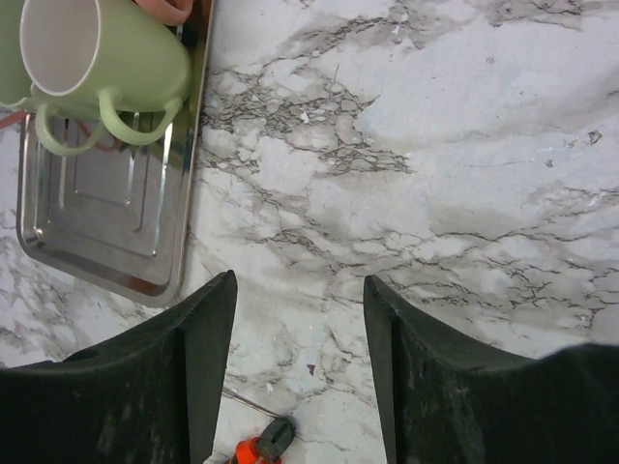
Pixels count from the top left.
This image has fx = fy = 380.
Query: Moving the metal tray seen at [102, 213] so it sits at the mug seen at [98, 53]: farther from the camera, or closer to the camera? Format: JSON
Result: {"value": "closer"}
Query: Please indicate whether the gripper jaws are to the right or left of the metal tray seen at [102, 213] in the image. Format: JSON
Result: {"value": "right"}
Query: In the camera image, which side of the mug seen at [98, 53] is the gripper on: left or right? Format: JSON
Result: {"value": "right"}
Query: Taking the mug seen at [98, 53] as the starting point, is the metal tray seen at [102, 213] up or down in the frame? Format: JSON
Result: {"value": "down"}
